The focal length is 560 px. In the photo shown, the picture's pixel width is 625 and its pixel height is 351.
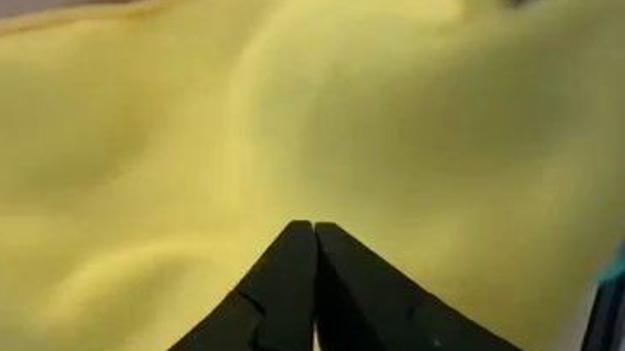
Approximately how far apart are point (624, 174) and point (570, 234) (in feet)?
0.085

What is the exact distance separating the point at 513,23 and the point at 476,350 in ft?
0.385

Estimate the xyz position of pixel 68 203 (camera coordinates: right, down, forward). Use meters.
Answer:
(-0.077, 0.009, 0.170)

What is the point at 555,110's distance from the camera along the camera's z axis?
0.527 feet

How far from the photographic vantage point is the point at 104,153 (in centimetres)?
17.6

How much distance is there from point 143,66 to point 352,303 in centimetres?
13.9

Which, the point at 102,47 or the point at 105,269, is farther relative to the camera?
the point at 102,47

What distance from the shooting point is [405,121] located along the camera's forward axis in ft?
0.520

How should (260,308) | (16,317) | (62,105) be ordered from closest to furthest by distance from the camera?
(260,308) → (16,317) → (62,105)

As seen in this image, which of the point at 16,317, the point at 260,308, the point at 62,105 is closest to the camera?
the point at 260,308

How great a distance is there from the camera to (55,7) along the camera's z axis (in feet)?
0.616

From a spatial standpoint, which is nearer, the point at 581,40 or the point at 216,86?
the point at 581,40

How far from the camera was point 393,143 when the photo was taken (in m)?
0.159

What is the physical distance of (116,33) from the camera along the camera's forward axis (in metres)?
0.189

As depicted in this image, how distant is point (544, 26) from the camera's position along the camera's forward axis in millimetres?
156

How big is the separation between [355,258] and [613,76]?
0.386 feet

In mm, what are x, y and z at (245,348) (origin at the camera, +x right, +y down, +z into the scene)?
(-7, 19, 60)

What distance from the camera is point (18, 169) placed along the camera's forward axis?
0.165 meters

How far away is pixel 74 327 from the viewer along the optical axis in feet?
0.506

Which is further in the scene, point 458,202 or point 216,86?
point 216,86

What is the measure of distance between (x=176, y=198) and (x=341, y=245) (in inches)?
3.77

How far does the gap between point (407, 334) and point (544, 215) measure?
0.106 meters

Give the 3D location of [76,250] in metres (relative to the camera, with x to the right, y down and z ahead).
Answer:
(-0.072, 0.023, 0.165)
